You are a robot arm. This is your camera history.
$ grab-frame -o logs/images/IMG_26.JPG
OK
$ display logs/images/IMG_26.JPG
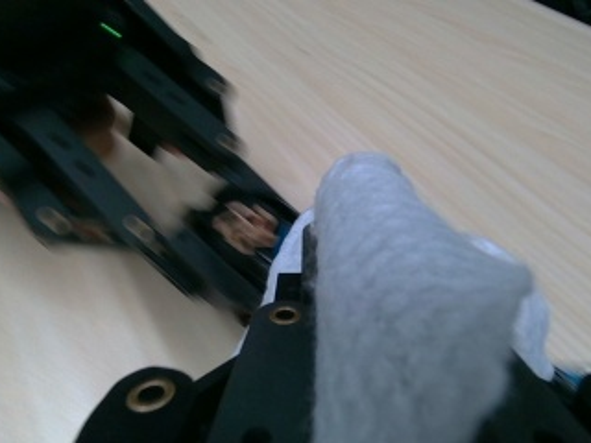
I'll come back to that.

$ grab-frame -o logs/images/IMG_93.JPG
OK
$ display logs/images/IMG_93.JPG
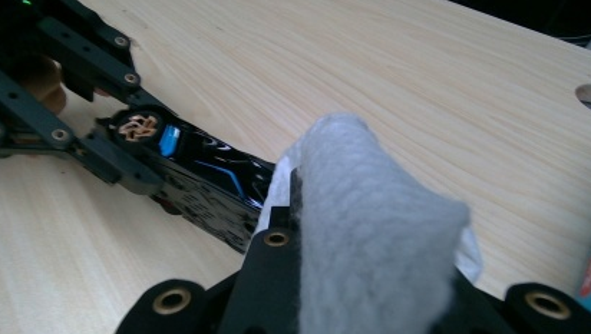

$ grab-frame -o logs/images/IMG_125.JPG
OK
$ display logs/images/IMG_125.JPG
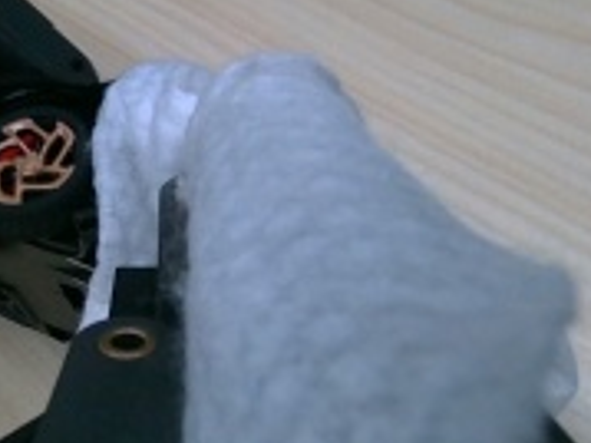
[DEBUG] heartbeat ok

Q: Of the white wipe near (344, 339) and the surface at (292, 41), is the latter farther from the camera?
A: Yes
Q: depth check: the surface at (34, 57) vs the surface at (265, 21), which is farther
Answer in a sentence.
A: Depth comparison of the surface at (34, 57) and the surface at (265, 21): the farther is the surface at (265, 21).
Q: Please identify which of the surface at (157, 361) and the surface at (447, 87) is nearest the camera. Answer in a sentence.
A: In the depth comparison of the surface at (157, 361) and the surface at (447, 87), the closer one is the surface at (157, 361).
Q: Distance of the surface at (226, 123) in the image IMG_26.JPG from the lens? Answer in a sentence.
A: In camera coordinates, the surface at (226, 123) in the image IMG_26.JPG has a depth of 0.154 m.
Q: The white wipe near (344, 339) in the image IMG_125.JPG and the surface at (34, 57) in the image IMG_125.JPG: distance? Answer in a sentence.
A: The estimated distance from the surface at (34, 57) in the image IMG_125.JPG to the white wipe near (344, 339) in the image IMG_125.JPG is 0.081 m.
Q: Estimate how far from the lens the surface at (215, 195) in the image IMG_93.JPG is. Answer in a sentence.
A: The camera depth at the surface at (215, 195) in the image IMG_93.JPG is 0.124 m.
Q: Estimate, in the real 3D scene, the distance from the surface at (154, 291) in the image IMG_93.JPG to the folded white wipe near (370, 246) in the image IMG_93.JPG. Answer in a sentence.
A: The distance from the surface at (154, 291) in the image IMG_93.JPG to the folded white wipe near (370, 246) in the image IMG_93.JPG is 0.044 m.
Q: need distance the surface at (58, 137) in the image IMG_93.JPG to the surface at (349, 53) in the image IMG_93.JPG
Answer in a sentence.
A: The surface at (58, 137) in the image IMG_93.JPG and the surface at (349, 53) in the image IMG_93.JPG are 0.251 m apart.
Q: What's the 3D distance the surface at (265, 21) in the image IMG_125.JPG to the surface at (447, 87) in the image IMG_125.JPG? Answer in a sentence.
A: The 3D distance between the surface at (265, 21) in the image IMG_125.JPG and the surface at (447, 87) in the image IMG_125.JPG comes to 0.059 m.
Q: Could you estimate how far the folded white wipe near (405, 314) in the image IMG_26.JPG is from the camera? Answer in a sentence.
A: The folded white wipe near (405, 314) in the image IMG_26.JPG appears at a camera distance of 0.065 m.
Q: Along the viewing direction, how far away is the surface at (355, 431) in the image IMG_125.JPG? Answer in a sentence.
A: Relative to the camera, the surface at (355, 431) in the image IMG_125.JPG sits at a depth of 0.062 m.
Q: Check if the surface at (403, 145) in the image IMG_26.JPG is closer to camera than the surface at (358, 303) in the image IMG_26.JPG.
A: No
